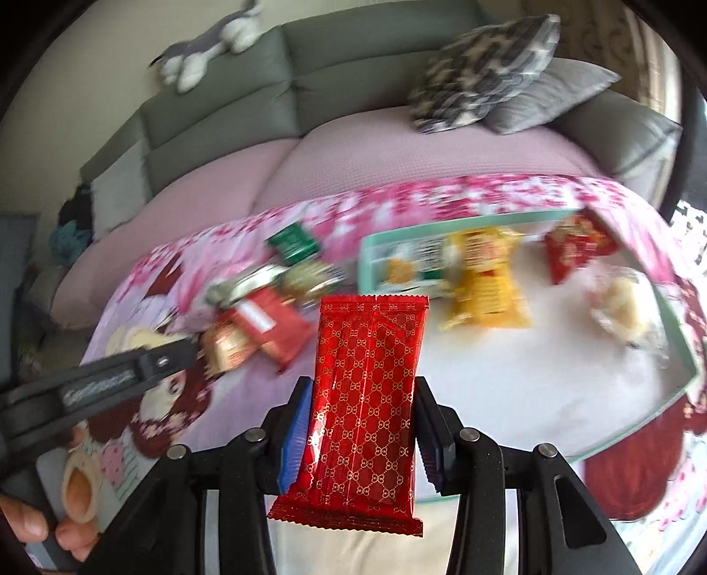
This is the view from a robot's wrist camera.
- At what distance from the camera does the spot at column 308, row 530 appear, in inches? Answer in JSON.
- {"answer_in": 6}
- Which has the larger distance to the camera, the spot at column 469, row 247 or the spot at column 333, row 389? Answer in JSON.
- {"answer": "spot at column 469, row 247"}
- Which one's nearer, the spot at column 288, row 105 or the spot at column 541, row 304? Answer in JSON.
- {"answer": "spot at column 541, row 304"}
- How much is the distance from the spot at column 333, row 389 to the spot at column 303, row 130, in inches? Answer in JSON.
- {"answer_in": 39}
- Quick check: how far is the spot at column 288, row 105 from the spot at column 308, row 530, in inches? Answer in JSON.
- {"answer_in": 43}
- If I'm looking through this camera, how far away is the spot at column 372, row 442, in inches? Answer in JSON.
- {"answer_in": 4}
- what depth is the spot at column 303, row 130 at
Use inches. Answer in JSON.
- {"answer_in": 32}
